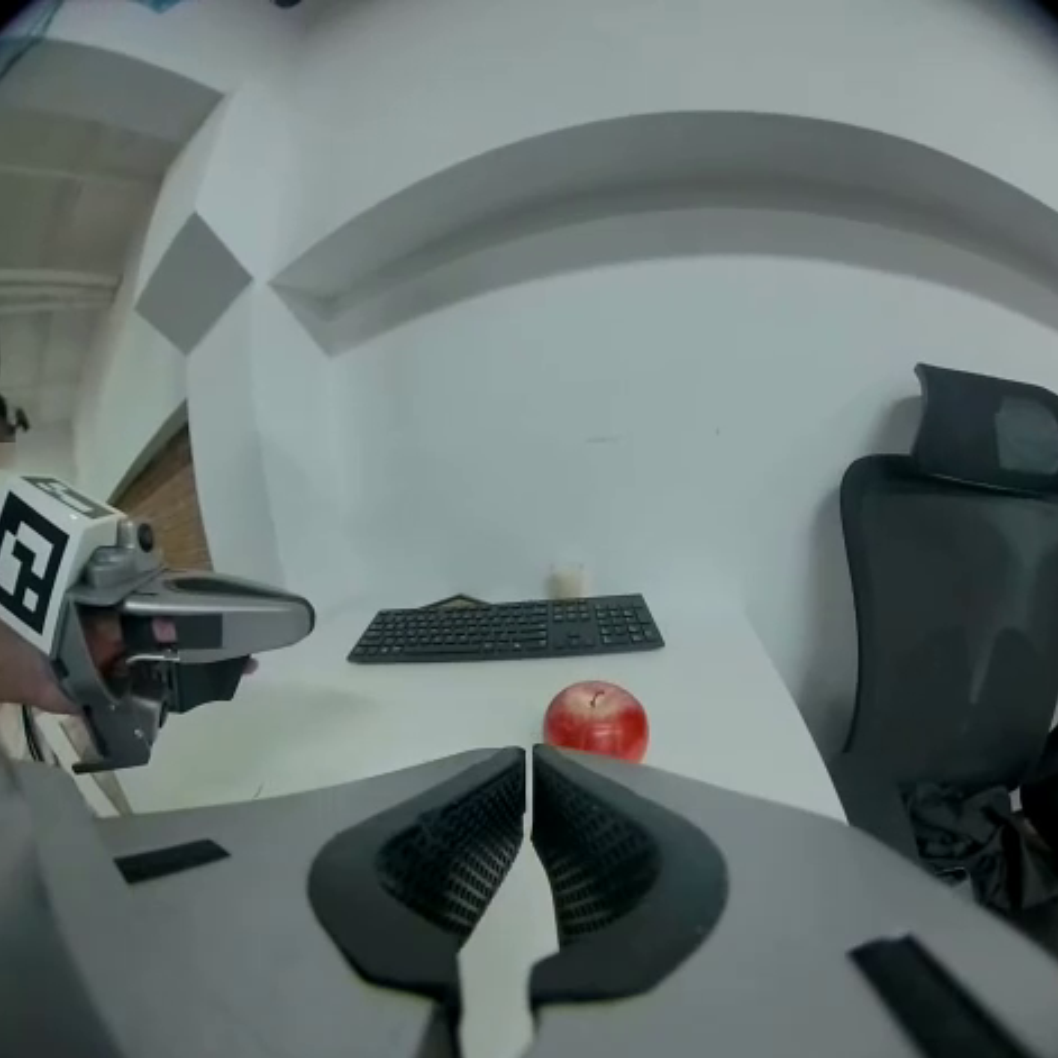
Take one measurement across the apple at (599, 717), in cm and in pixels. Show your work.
Real span: about 7.5 cm
Endpoints: (548, 708), (647, 727)
Apparent span = sqrt((647 - 548)^2 + (727 - 708)^2) = 101 px
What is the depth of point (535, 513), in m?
0.60
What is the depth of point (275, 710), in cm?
36.6
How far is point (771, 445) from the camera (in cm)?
43.6
